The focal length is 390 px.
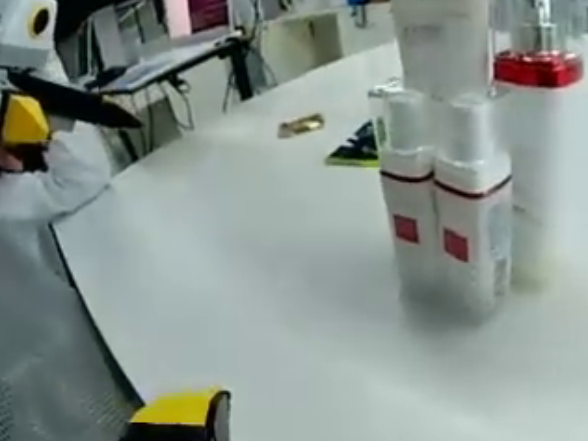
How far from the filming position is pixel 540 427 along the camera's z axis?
5.02 inches

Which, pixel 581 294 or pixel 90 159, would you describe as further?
pixel 90 159

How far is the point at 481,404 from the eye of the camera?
14.9 centimetres

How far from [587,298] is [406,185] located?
124 millimetres

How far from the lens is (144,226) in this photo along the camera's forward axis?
42.0 centimetres

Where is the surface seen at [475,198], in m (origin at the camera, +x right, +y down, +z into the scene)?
(0.072, -0.009, 0.145)

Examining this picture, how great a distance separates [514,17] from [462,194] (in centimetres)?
8.5

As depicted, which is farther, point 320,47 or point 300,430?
point 320,47

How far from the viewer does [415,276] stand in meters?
0.203

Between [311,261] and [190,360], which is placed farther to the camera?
[311,261]

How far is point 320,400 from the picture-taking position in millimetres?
182

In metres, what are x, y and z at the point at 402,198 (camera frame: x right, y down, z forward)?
(0.051, -0.010, 0.178)

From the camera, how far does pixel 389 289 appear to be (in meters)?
0.231

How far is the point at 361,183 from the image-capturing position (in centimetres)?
35.0

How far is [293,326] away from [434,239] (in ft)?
0.338

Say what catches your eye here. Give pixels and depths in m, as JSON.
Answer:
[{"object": "skincare bottles", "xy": [456, 200], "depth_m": 0.152}]

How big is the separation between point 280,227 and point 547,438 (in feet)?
0.822

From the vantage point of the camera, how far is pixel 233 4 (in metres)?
0.706
